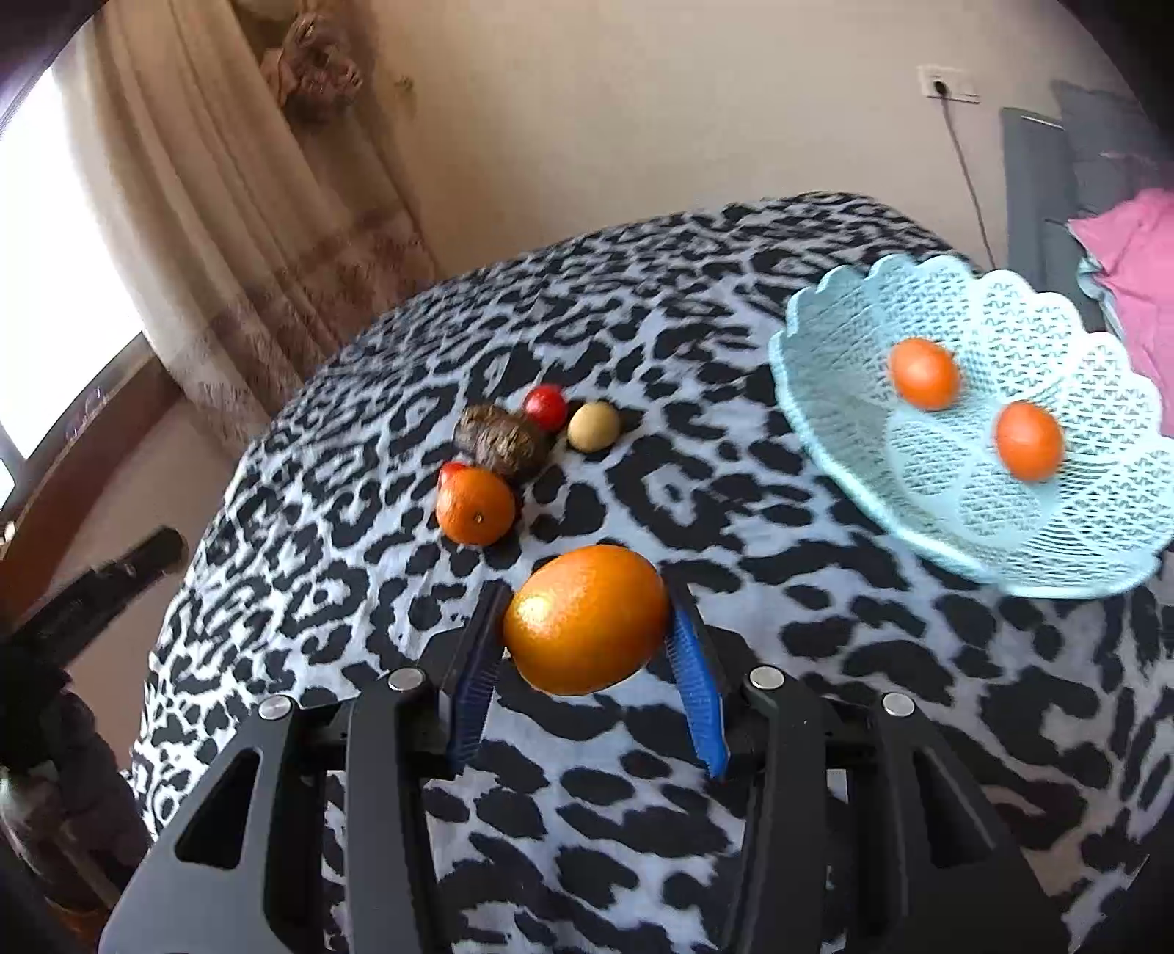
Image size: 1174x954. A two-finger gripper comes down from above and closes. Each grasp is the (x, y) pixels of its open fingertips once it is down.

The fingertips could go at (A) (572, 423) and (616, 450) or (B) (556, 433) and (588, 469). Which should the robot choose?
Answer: A

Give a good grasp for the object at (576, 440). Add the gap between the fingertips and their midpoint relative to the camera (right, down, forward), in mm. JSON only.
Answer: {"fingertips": [[560, 456], [630, 409]], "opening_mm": 48, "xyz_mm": [8, -27, 250]}

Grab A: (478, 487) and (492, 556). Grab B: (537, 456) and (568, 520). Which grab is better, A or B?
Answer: A

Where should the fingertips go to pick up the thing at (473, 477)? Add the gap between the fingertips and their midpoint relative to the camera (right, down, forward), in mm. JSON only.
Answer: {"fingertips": [[418, 545], [558, 488]], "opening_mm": 84, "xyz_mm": [-51, 19, 231]}

